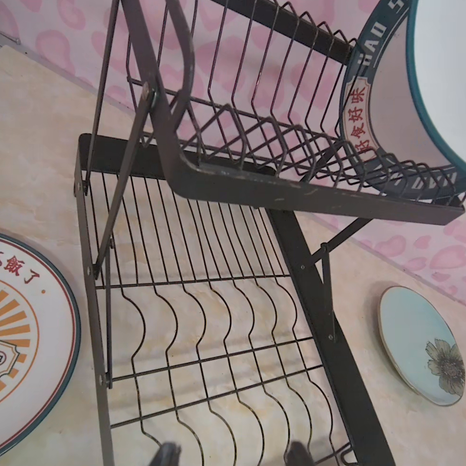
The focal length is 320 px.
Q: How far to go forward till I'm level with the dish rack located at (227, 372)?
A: About 8.7in.
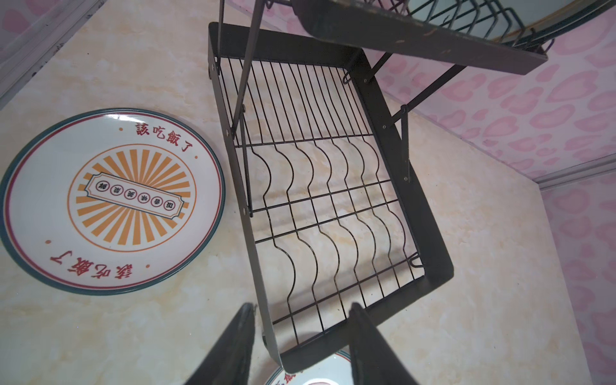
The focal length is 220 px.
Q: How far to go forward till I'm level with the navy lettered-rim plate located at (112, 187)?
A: About 6.4in.
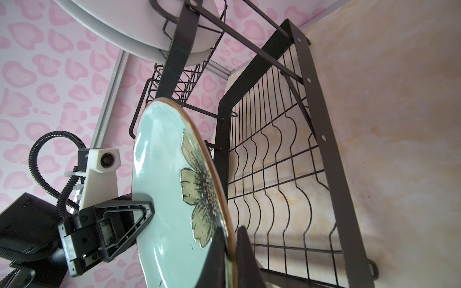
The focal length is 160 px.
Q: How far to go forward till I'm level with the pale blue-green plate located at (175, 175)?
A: About 2.8in.
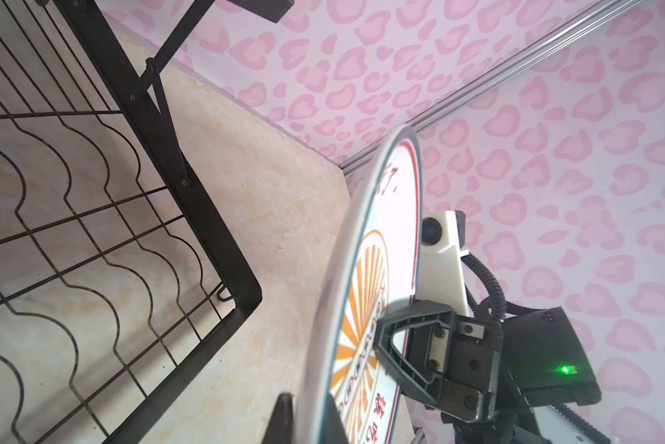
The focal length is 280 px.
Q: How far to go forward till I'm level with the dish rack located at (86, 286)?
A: About 5.8in.
